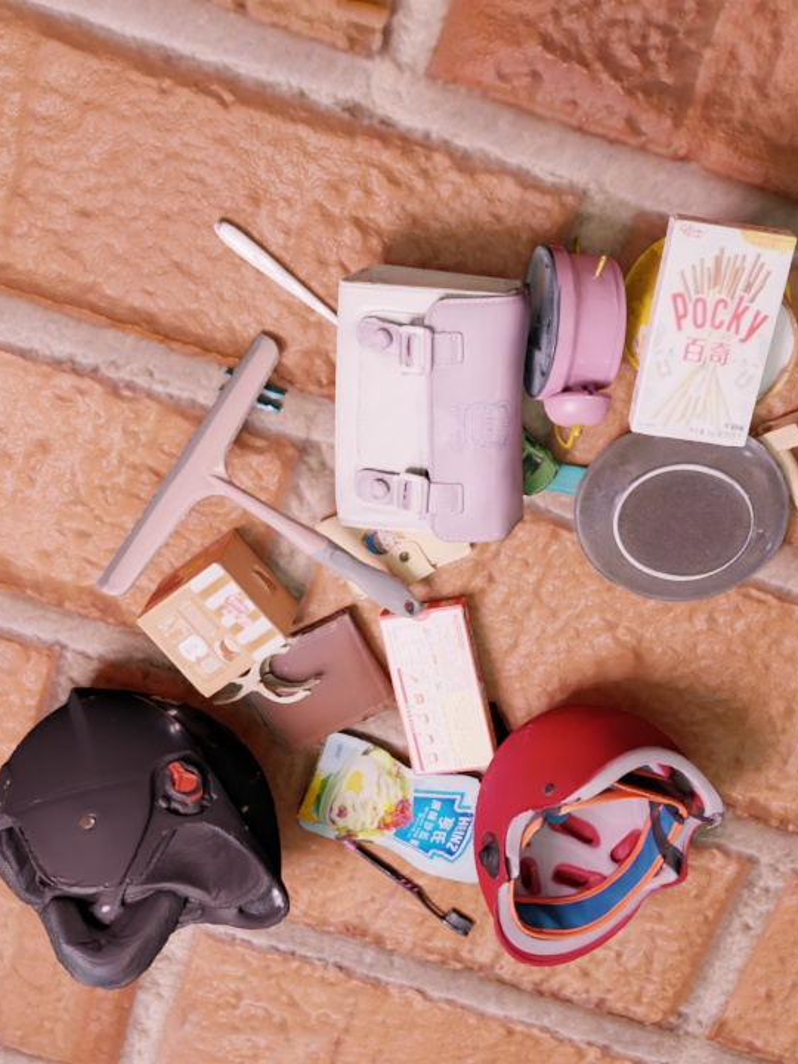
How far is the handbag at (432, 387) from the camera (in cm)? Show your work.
Edges: (440, 271), (440, 540)
True span ≈ 20.8 cm
Span in pixels = 540 − 271 = 269 px
Focal length ≈ 1360 px
Distance = focal length × true span ÷ span in pixels = 1360 × 20.8 ÷ 269 = 105.2 cm
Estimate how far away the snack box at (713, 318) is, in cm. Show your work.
Edges: (734, 225), (681, 440)
True span ≈ 15.7 cm
Span in pixels = √((734 − 681)² + (440 − 225)²) = 221 px
Distance = focal length × true span ÷ span in pixels = 1360 × 15.7 ÷ 221 = 96.6 cm
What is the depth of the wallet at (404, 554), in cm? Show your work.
Edges: (315, 526), (471, 554)
True span ≈ 13.6 cm
Span in pixels = √((471 − 315)² + (554 − 526)²) = 158 px
Distance = focal length × true span ÷ span in pixels = 1360 × 13.6 ÷ 158 = 117.1 cm
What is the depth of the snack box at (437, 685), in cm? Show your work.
Edges: (428, 603), (467, 772)
True span ≈ 15.4 cm
Span in pixels = √((467 − 428)² + (772 − 603)²) = 173 px
Distance = focal length × true span ÷ span in pixels = 1360 × 15.4 ÷ 173 = 121.1 cm
